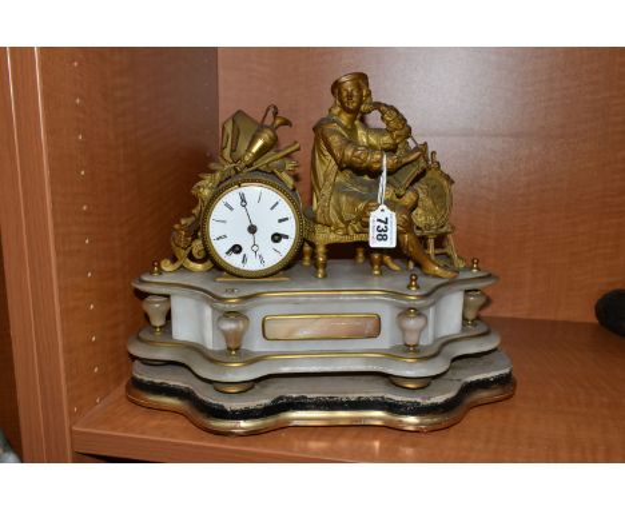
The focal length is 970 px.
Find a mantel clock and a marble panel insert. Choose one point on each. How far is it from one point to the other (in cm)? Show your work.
Mantel clock: pixel (311, 302), depth ≈ 86.7 cm
Marble panel insert: pixel (321, 326), depth ≈ 87.0 cm
Gap in the image plane ≈ 2.3 cm
Depth gap = 87.0 - 86.7 = 0.3 cm
Total distance = √(gap in the image plane² + depth gap²) = √(2.3² + 0.3²) = 2.3 cm
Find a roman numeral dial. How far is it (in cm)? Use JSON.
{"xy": [251, 227], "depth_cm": 88.2}
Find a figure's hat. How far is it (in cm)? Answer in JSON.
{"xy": [349, 79], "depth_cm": 88.9}
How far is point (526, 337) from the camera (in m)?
1.082
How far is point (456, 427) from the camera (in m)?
0.865
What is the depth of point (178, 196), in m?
1.035
